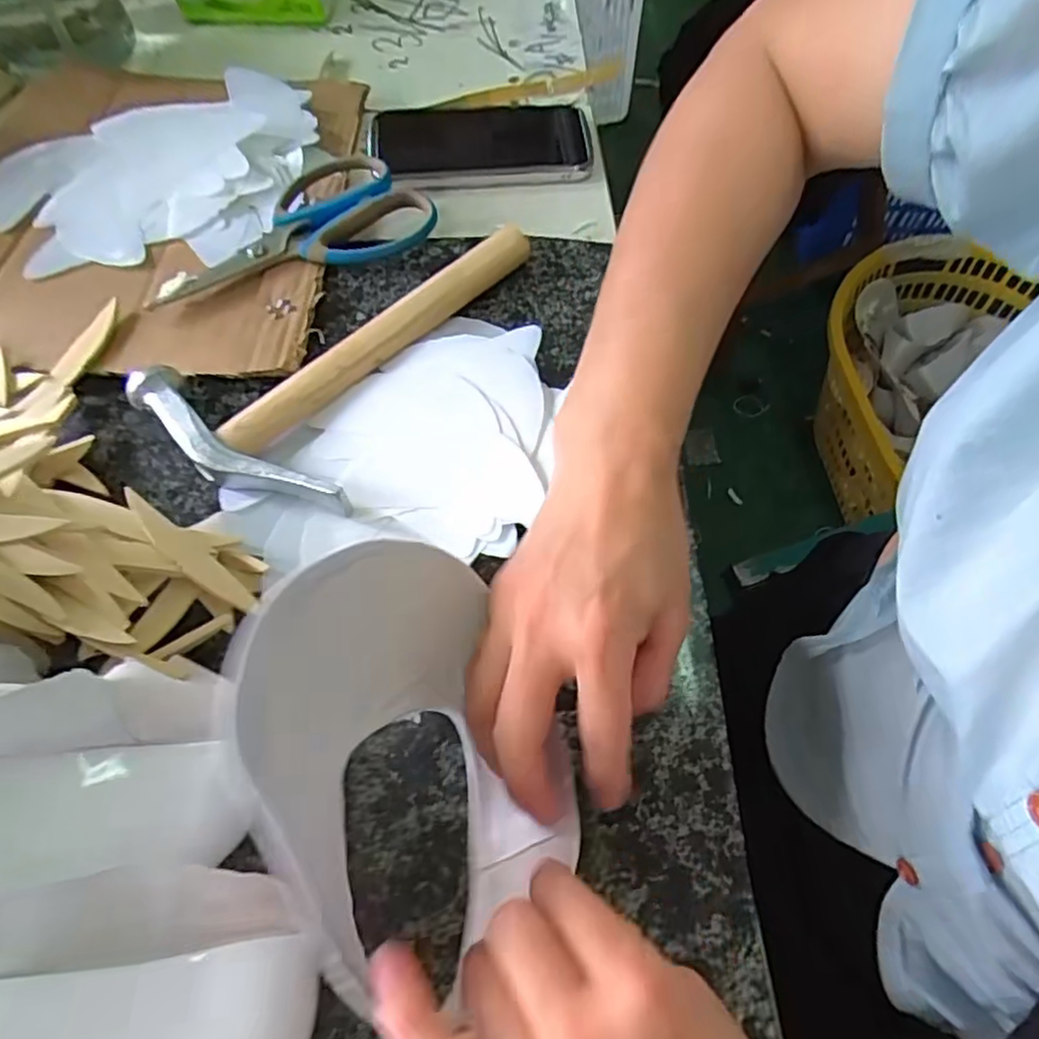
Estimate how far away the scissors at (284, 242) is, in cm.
44.7
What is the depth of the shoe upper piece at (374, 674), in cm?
25.7
